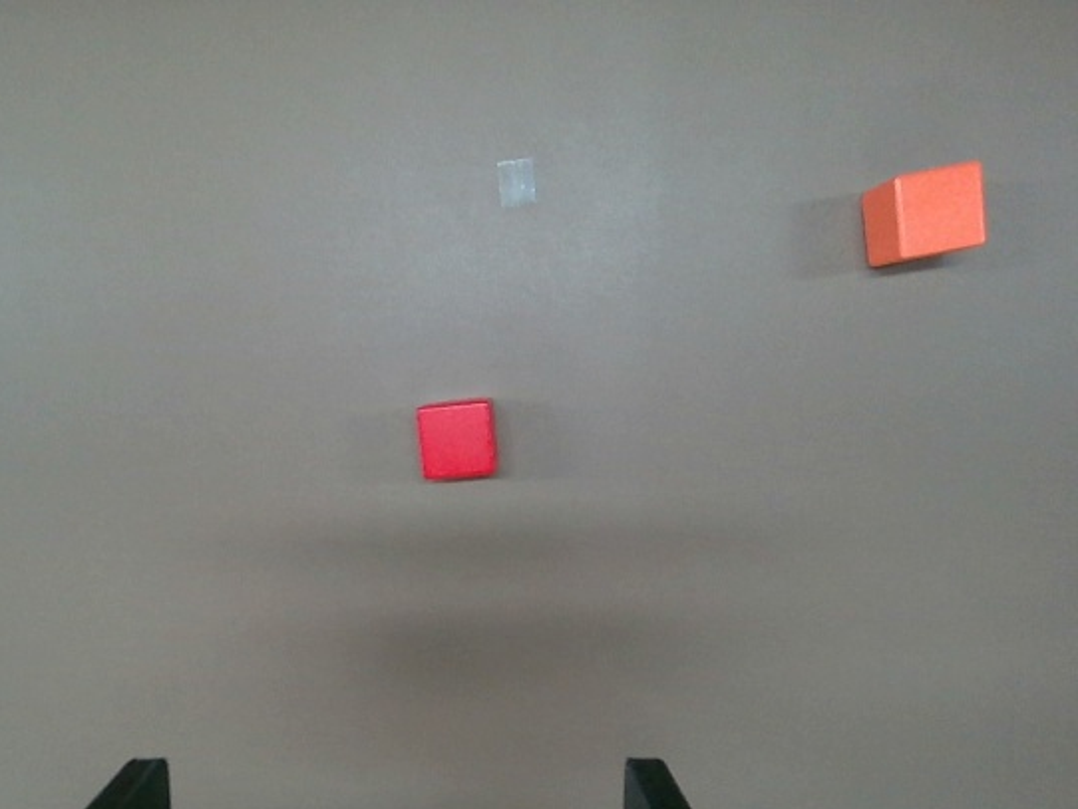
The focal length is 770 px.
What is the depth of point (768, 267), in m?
0.518
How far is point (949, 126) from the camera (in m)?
0.494
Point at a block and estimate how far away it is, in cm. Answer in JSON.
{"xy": [925, 213], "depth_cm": 46.3}
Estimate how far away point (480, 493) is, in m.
0.562
